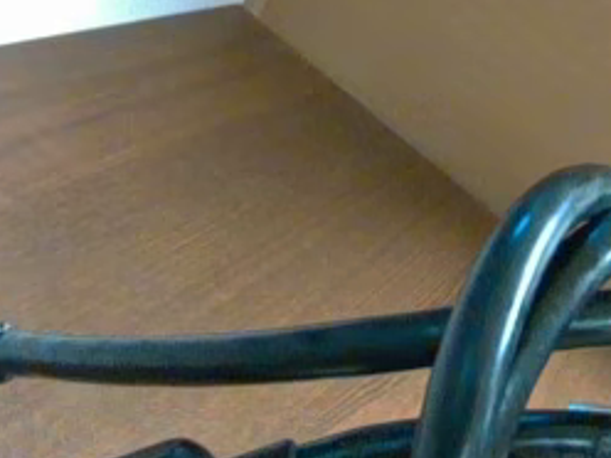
measured depth of point (506,82): 810 millimeters
point (533,262) camera depth: 88 millimeters
estimated depth of point (84,156): 643 millimeters
